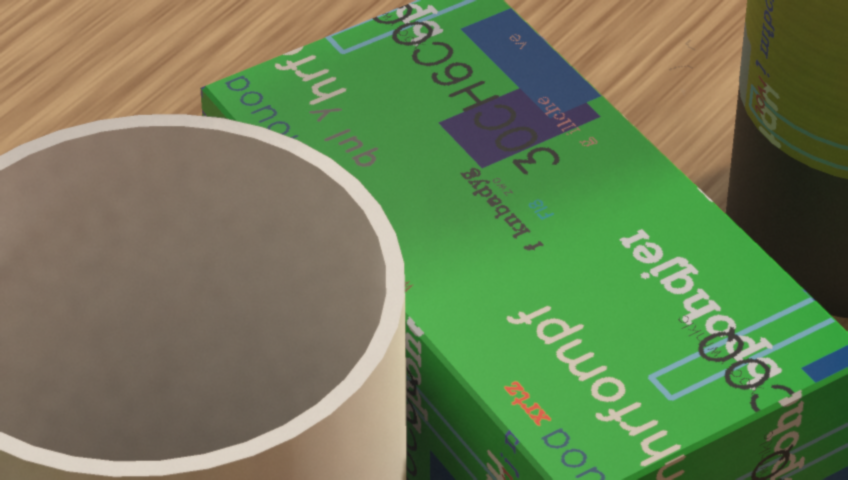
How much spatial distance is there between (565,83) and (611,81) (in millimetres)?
120

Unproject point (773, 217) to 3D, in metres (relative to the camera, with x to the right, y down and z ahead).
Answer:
(0.074, -0.005, 0.596)

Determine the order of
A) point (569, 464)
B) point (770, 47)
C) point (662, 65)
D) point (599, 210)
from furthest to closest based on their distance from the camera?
point (662, 65) > point (770, 47) > point (599, 210) > point (569, 464)

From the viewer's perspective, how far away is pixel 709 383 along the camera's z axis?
1.586 feet

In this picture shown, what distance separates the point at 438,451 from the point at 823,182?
0.120m

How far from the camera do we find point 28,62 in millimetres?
664

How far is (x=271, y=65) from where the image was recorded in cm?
54.4

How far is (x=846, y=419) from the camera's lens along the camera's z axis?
49.6 centimetres

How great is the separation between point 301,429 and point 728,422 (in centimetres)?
8.3

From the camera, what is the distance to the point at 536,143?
0.528 meters

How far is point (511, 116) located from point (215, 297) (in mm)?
68

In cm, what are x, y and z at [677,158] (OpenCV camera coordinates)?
(5.8, -1.9, 64.0)

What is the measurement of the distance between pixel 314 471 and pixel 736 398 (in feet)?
0.268

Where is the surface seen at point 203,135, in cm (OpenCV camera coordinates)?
(-3.8, -1.8, 48.5)

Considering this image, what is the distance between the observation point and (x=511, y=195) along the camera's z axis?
1.698 feet

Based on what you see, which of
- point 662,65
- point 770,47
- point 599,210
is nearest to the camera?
point 599,210

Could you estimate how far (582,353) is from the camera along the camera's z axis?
1.603 ft

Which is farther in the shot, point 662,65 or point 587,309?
point 662,65

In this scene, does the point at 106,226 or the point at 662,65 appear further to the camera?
the point at 662,65

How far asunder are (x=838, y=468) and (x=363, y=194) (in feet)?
0.339

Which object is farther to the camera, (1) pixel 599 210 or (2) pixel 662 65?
(2) pixel 662 65

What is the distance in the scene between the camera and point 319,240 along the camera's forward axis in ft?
1.604

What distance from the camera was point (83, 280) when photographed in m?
0.505
